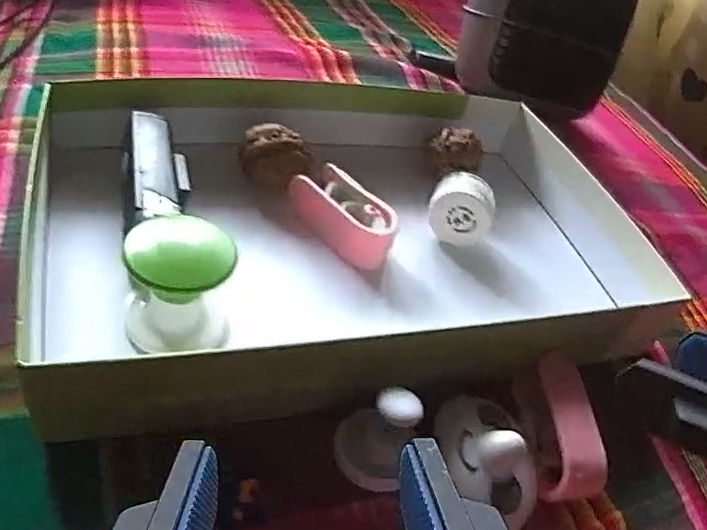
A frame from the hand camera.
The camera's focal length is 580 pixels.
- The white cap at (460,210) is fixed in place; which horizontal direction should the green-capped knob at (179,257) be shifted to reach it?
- Right.
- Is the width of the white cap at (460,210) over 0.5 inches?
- Yep.
